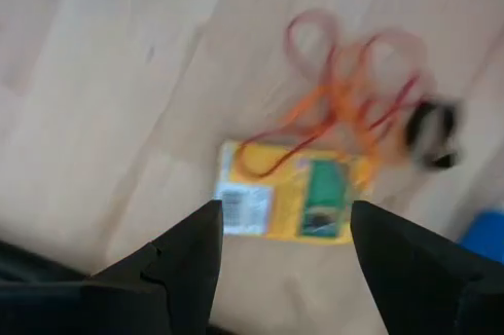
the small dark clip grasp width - 3.9 centimetres.
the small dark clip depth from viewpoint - 24.5 centimetres.
